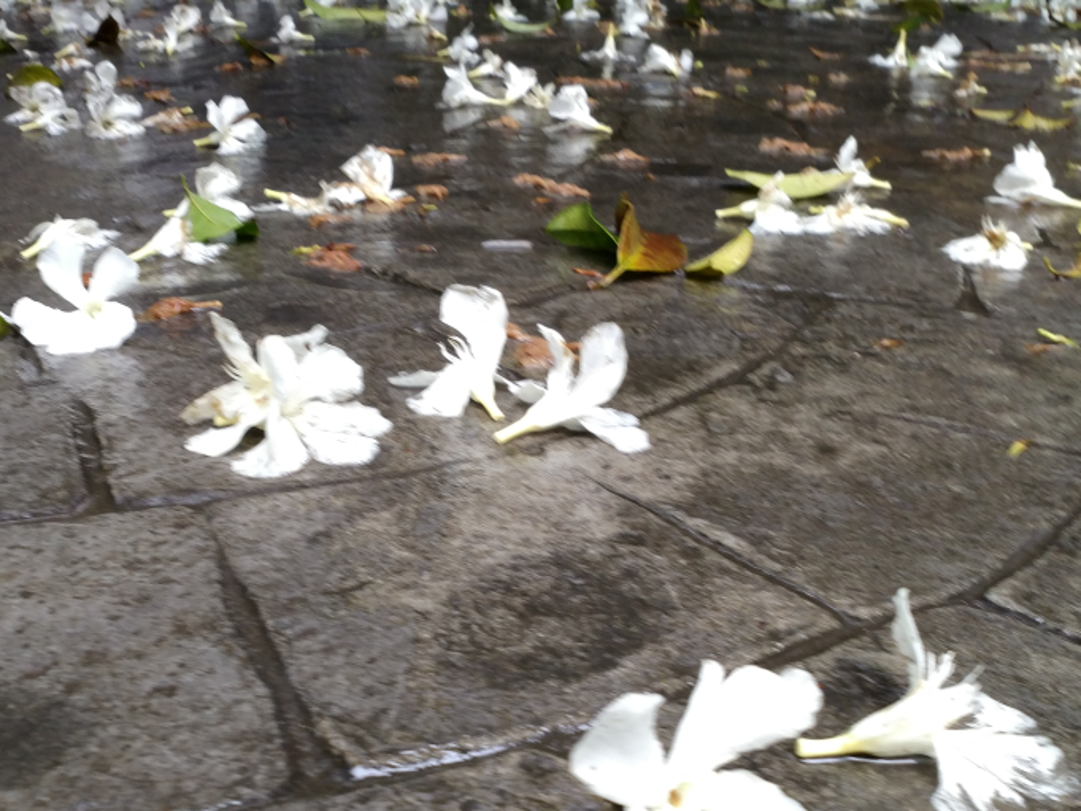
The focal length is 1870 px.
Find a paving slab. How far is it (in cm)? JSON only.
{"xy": [486, 597], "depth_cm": 35.8}
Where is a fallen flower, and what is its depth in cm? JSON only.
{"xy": [705, 799], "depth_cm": 28.8}
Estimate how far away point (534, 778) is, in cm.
30.9
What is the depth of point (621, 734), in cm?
27.7
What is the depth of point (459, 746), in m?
0.316
